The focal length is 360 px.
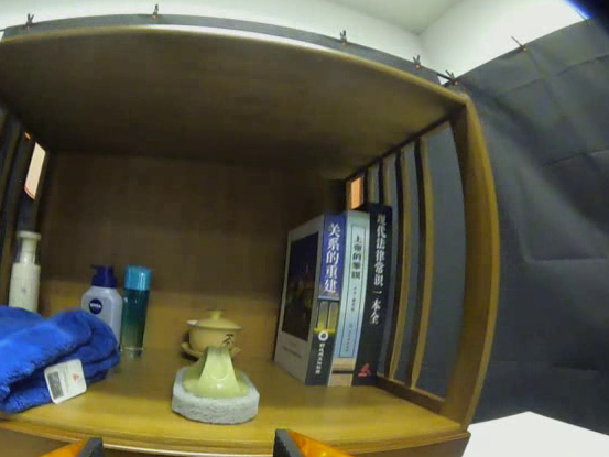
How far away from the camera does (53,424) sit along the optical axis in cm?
16.8

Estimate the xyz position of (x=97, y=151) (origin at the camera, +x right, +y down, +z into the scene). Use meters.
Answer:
(-0.344, -0.172, 0.546)

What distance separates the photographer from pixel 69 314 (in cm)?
27.5

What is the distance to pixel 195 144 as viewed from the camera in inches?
21.76

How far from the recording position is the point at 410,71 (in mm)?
1626

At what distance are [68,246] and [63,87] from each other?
324 mm

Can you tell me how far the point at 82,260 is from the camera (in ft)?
1.71

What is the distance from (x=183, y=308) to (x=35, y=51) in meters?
0.49

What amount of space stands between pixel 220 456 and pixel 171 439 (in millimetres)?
39

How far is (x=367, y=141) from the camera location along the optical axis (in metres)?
0.52

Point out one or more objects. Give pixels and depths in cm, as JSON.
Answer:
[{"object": "folded blue towel", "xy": [7, 355], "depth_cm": 17.1}, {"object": "countertop", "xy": [138, 415], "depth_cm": 22.6}]

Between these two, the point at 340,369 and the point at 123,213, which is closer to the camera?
the point at 340,369

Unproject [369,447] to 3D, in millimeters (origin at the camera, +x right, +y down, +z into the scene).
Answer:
(68, 194, 241)

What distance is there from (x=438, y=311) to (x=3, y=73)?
3.012ft

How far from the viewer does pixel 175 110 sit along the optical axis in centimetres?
44.1

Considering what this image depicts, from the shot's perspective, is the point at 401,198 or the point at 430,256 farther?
the point at 401,198

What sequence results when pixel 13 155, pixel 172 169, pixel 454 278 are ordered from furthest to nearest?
1. pixel 454 278
2. pixel 172 169
3. pixel 13 155

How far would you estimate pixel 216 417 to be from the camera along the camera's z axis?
241 mm
